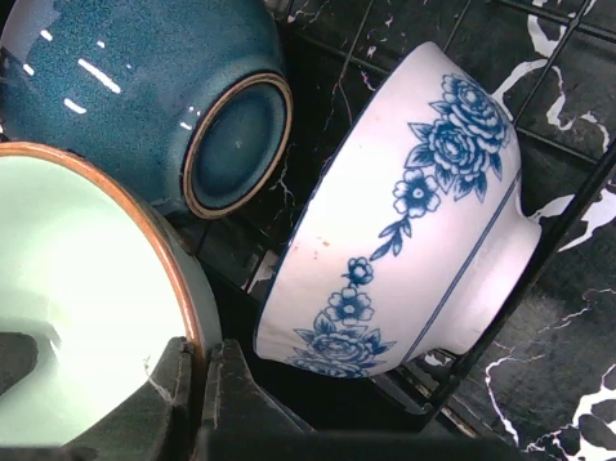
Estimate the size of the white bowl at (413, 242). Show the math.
Physical size: about 9.2 cm
Edge pixels: (328, 374), (497, 104)
Apparent size = sqrt((497 - 328)^2 + (374 - 104)^2) = 319 px
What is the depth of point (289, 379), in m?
0.244
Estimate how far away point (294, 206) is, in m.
0.285
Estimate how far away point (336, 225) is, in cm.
14.2
